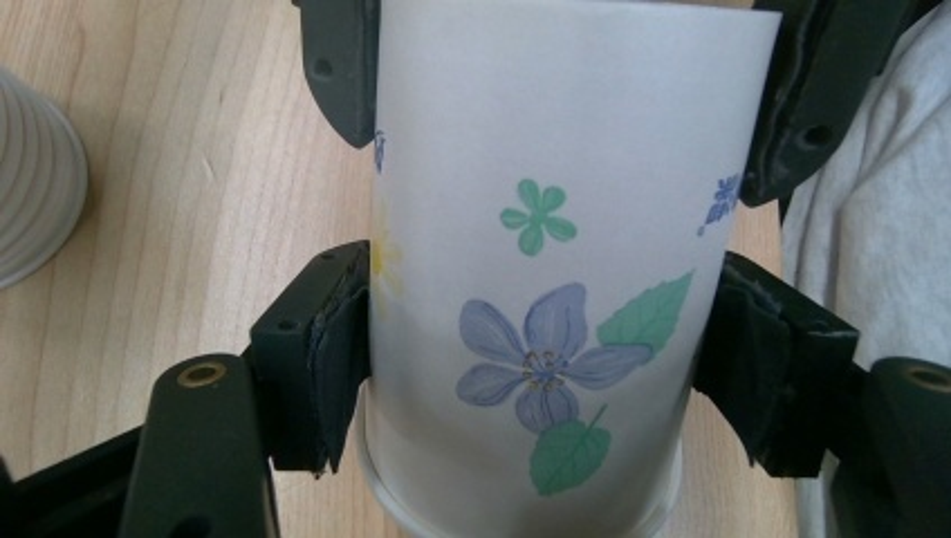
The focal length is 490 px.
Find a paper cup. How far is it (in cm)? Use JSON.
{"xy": [566, 117], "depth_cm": 4.6}
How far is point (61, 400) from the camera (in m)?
0.141
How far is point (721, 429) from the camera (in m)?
0.168
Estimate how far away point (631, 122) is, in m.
0.046
